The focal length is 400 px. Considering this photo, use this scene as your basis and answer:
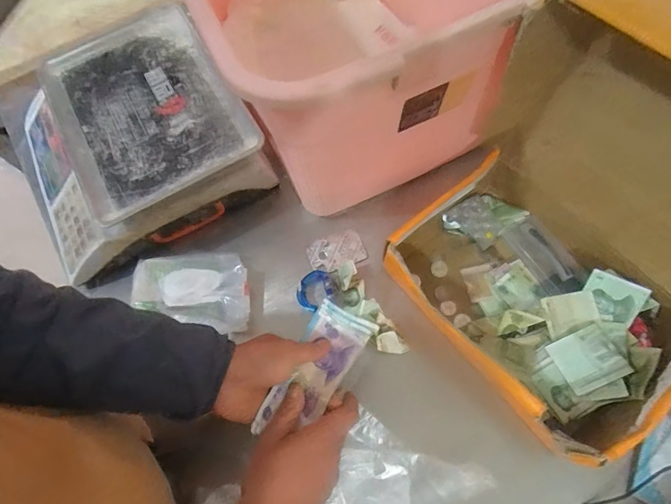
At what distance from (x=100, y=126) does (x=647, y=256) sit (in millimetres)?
717

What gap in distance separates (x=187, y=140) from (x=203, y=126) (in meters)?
0.031

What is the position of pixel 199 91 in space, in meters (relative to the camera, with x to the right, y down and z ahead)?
(-0.202, -0.237, 0.593)

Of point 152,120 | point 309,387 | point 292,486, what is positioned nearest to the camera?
point 292,486

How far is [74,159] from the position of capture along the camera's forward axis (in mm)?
550

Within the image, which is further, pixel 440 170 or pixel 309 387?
pixel 440 170

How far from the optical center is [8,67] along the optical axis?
75.6 centimetres

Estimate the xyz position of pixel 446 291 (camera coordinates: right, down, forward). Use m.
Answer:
(0.157, 0.056, 0.565)

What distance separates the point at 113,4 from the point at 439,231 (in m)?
0.790

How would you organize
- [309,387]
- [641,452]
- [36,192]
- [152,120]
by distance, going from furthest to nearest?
[36,192]
[152,120]
[641,452]
[309,387]

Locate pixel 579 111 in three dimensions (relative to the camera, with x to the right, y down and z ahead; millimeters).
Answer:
(264, -151, 432)

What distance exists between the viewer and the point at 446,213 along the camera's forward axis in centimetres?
58.2

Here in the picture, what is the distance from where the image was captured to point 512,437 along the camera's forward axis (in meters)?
0.499

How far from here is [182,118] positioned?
57.9 cm

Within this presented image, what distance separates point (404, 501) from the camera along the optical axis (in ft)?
1.520

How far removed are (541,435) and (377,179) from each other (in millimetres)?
370

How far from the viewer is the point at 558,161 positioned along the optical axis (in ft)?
1.521

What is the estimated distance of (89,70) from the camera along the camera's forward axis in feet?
2.017

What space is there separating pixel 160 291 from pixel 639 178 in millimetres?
593

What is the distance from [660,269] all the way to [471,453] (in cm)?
29.9

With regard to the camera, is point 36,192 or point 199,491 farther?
point 36,192

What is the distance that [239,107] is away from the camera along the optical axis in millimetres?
569

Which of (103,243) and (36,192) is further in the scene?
(36,192)
